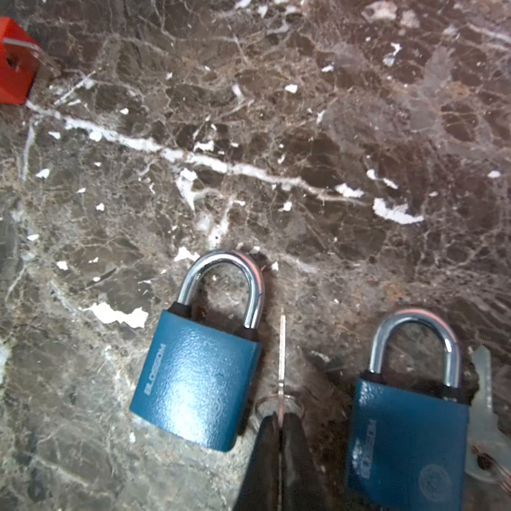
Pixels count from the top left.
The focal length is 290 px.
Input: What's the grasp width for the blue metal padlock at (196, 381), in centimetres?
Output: 4.4cm
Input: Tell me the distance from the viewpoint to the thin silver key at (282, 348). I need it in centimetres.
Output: 12.0cm
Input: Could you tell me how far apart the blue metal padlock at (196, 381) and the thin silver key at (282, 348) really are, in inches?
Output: 1.4in
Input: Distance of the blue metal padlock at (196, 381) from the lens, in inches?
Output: 4.3in
